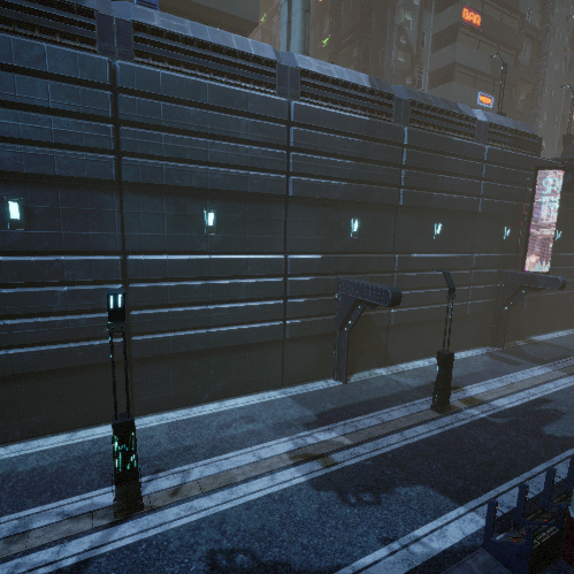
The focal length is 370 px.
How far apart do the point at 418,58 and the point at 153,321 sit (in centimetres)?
3250

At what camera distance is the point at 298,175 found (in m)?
15.3

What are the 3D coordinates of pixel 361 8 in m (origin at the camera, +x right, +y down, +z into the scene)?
(6.04, -22.06, 29.34)

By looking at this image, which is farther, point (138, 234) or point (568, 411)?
point (568, 411)

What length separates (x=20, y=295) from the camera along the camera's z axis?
11719mm

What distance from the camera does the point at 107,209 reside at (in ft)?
41.2

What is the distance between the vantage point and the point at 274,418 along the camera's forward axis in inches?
544

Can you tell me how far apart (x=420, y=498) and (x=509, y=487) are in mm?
2763

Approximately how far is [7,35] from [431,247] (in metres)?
18.1

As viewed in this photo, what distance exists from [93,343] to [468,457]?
12.9 metres

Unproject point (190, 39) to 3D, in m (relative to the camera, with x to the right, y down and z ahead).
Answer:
(-3.24, -8.45, 13.12)

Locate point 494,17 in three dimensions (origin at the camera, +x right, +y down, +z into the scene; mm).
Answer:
(18115, -23431, 31241)

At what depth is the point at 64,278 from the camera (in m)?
12.1

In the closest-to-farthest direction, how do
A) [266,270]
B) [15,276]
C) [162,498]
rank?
[162,498]
[15,276]
[266,270]

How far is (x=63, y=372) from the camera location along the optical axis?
1271 centimetres

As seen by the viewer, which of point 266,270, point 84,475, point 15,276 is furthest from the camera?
point 266,270

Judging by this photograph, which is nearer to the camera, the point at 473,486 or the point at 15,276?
the point at 473,486

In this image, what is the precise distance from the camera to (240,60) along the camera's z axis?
547 inches

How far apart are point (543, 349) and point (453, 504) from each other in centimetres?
1775

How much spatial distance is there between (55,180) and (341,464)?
12.3 metres

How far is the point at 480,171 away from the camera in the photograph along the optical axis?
19725 millimetres

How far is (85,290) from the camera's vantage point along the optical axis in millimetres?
12436

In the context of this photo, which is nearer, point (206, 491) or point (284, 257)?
point (206, 491)
